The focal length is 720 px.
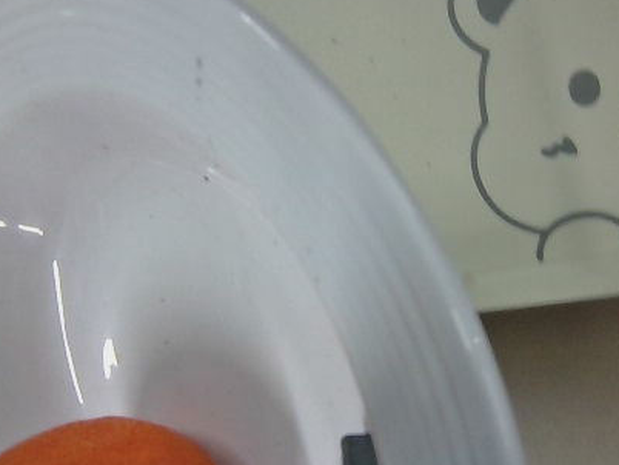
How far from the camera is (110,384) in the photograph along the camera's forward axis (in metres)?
0.20

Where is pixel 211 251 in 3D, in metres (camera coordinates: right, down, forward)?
(-0.022, 0.004, 0.162)

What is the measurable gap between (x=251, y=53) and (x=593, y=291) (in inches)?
6.08

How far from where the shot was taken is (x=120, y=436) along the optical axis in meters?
0.18

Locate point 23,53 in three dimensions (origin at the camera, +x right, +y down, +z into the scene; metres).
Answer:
(-0.060, -0.038, 0.152)

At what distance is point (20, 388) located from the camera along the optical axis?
0.21m

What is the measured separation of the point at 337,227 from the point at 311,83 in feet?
0.07

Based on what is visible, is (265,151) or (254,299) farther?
(254,299)

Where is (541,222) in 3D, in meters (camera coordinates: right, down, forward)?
(0.074, -0.003, 0.225)

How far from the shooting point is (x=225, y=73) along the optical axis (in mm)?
115

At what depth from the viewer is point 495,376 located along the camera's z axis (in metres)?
0.10

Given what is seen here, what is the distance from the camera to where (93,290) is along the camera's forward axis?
0.20 m

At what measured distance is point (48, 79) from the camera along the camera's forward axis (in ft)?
0.50

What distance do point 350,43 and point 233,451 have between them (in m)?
0.14

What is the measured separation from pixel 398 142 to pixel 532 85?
0.05m

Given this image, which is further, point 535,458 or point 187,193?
point 535,458

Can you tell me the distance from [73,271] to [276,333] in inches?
2.77

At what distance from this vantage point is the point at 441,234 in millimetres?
245

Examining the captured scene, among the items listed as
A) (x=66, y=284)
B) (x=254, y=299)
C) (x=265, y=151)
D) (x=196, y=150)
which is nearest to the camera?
(x=265, y=151)

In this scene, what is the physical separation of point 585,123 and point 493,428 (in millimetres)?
140

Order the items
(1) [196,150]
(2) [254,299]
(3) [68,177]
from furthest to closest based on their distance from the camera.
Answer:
(3) [68,177] → (2) [254,299] → (1) [196,150]

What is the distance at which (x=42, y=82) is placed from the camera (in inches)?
6.05
